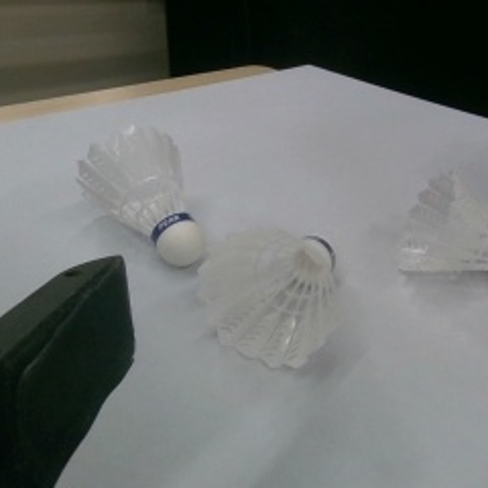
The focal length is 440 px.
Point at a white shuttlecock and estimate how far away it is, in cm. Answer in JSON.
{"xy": [129, 169], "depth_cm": 23.8}
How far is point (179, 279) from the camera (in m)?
0.23
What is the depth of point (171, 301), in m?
0.22
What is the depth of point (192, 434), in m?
0.16
